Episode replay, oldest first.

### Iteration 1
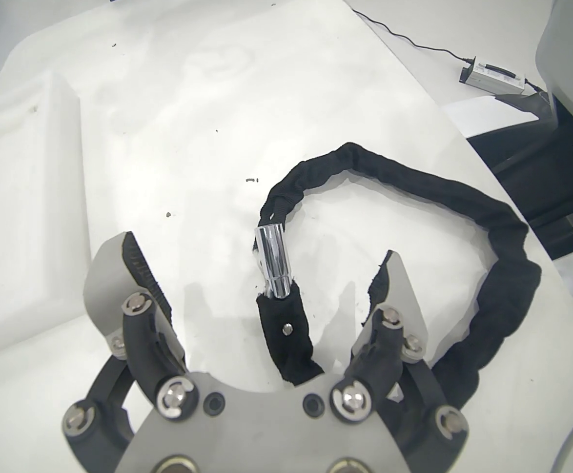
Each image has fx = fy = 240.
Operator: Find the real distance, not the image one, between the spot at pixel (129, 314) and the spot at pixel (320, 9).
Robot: 17.7in
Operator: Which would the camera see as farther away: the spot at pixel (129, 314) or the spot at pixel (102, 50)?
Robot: the spot at pixel (102, 50)

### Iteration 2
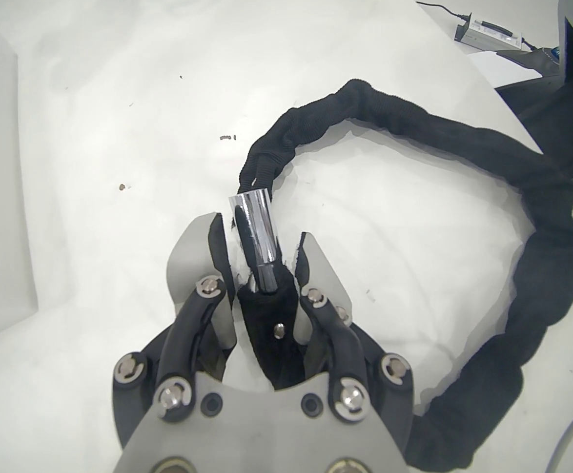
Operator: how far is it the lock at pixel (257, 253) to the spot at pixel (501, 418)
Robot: 5.0in
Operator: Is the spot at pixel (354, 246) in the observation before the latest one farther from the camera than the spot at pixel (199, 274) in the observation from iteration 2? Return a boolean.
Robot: true
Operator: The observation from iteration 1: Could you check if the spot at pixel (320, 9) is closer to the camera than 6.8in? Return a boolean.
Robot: false
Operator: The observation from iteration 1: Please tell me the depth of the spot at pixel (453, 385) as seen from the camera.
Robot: 5.2in
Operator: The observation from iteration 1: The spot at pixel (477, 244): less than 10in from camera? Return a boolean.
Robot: true
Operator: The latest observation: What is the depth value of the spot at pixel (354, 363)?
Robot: 2.7in
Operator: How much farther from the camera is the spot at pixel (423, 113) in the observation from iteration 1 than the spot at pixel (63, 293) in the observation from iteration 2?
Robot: 4.5in
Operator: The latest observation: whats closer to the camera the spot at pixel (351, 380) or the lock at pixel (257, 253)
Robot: the spot at pixel (351, 380)
